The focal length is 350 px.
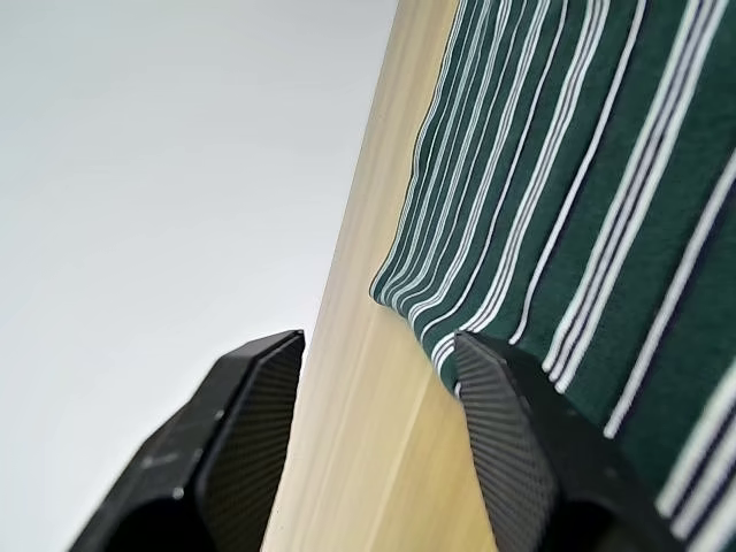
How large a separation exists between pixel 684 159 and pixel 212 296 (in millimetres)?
539

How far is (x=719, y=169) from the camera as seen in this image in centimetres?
7.4

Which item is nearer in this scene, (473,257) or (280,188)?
(473,257)

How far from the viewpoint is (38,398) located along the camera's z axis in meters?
0.496

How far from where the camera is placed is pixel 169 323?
20.23 inches

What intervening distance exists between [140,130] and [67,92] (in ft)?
0.296

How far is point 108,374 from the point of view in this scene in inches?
20.12

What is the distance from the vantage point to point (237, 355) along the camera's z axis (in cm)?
7.5

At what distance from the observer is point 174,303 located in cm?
50.8

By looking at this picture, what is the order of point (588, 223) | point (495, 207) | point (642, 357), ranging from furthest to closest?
point (495, 207) → point (588, 223) → point (642, 357)

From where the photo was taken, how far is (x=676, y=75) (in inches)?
3.39

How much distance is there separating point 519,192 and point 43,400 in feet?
2.198

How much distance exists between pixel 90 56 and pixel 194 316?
0.350 metres

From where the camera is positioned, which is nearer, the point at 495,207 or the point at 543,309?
the point at 543,309

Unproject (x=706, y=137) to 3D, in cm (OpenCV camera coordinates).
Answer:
(7.6, -3.6, 7.7)

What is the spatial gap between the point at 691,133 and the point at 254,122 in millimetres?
506

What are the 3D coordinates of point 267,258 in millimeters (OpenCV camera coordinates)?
(-159, -61, 527)

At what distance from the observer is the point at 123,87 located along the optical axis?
1.432ft

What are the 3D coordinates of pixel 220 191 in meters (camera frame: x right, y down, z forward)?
(-0.213, -0.150, 0.487)

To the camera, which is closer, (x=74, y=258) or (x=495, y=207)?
(x=495, y=207)

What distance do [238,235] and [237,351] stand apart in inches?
18.55

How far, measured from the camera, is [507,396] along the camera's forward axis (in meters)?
0.067

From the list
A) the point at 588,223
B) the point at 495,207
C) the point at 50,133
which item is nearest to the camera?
the point at 588,223
